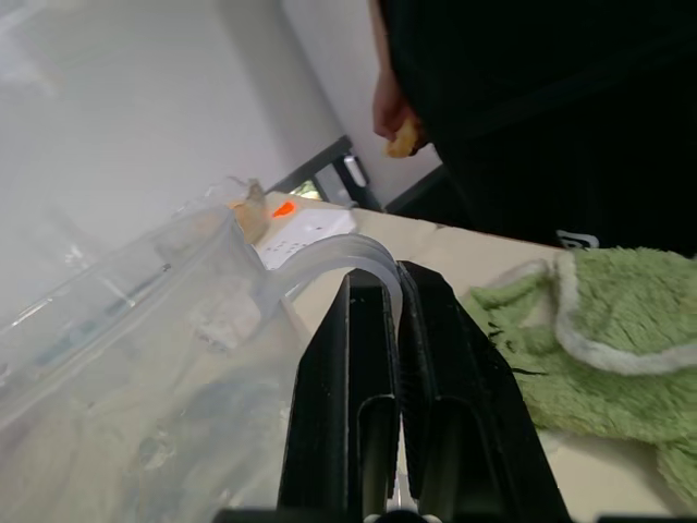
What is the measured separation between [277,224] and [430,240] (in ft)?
0.842

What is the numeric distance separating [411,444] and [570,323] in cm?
17.9

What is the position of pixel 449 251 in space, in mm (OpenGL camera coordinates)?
(90, 9, -365)

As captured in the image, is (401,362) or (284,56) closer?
(401,362)

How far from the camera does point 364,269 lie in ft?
0.276

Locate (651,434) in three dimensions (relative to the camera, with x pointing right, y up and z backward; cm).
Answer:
(11.9, -6.7, -16.4)

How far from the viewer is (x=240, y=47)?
2.650 ft

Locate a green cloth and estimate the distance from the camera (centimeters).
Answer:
[610,327], 18.5 centimeters

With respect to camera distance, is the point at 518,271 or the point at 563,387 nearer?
the point at 563,387

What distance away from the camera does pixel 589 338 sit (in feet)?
0.630

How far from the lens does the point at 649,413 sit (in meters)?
0.169

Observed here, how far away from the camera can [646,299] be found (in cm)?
18.5

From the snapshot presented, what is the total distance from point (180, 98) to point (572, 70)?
0.685 m

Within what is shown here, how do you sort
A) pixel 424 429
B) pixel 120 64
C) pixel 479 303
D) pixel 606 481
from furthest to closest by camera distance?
pixel 120 64, pixel 479 303, pixel 606 481, pixel 424 429

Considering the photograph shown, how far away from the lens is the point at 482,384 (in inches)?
2.51

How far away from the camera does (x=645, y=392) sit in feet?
0.572

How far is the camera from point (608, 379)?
0.614 feet
